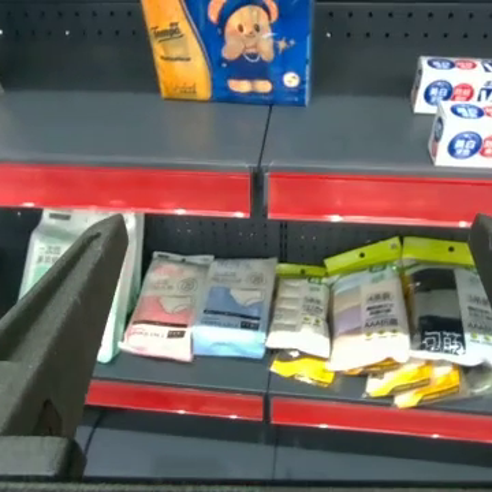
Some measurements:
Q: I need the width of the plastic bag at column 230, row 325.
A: 11.2 cm.
